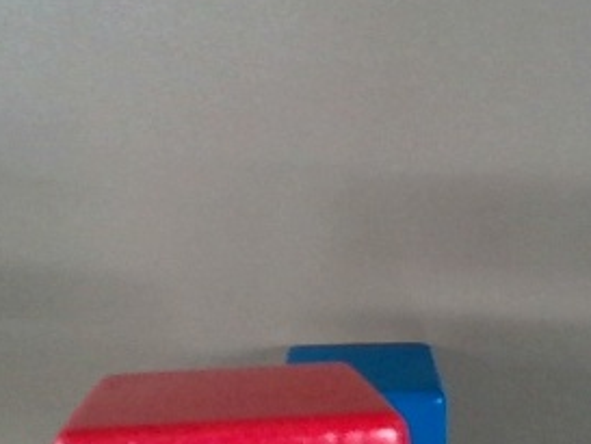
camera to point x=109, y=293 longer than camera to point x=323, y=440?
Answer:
yes
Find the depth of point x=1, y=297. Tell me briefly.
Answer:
Estimated at 298 millimeters.
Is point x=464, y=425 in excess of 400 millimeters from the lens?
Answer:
no
